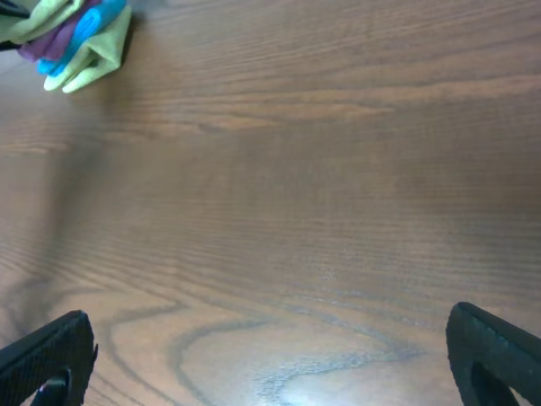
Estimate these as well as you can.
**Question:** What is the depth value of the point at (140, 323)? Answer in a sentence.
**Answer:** Its depth is about 34.2 centimeters.

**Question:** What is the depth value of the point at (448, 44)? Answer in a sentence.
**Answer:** Its depth is about 29.6 centimeters.

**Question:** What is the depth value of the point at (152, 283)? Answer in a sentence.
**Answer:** Its depth is about 35.3 centimeters.

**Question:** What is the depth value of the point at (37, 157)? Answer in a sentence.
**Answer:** Its depth is about 55.8 centimeters.

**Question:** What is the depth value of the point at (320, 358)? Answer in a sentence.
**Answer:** Its depth is about 25.6 centimeters.

